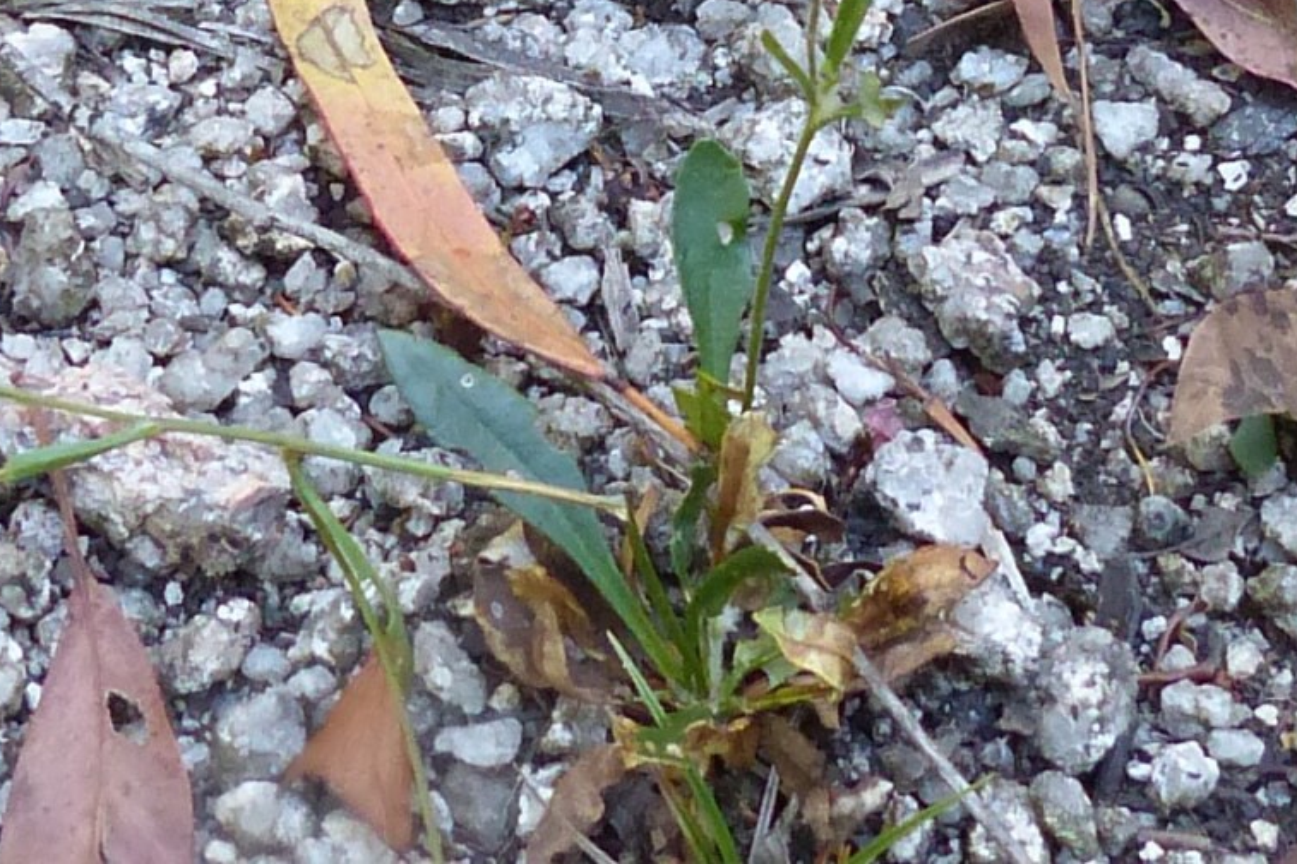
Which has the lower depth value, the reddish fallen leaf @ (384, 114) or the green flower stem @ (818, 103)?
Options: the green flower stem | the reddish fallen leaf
the green flower stem
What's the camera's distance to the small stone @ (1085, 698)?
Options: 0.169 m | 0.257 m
0.257 m
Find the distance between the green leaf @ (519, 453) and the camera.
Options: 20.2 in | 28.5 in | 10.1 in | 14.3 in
10.1 in
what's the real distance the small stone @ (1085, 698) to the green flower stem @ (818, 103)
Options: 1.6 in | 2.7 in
2.7 in
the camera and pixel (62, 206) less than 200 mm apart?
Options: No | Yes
No
